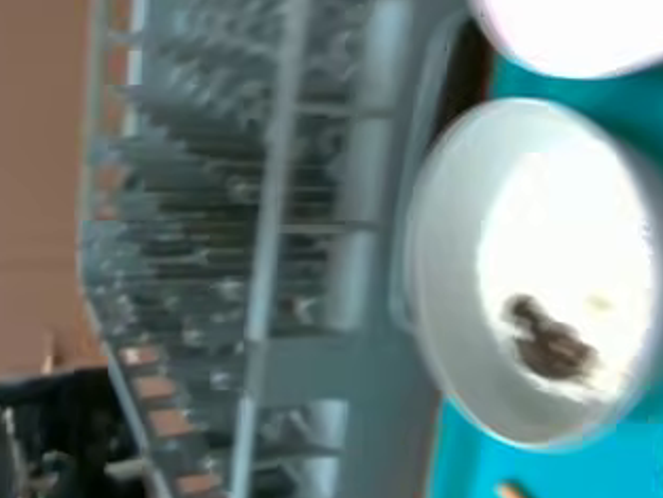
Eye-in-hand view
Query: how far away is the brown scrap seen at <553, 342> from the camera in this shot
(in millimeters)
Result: 255 mm, roughly.
